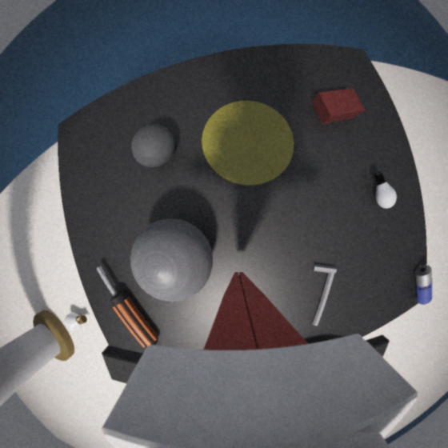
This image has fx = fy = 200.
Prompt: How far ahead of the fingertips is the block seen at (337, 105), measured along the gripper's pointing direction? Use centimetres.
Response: Approx. 0.8 centimetres.

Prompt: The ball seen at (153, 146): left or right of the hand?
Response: Left.

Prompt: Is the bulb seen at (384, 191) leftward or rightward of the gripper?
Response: Right.

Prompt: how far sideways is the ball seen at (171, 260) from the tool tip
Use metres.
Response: 0.045 metres left.

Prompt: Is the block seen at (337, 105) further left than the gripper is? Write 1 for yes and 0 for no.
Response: 0

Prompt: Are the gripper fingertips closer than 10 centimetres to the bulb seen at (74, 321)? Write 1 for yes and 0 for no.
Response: 0

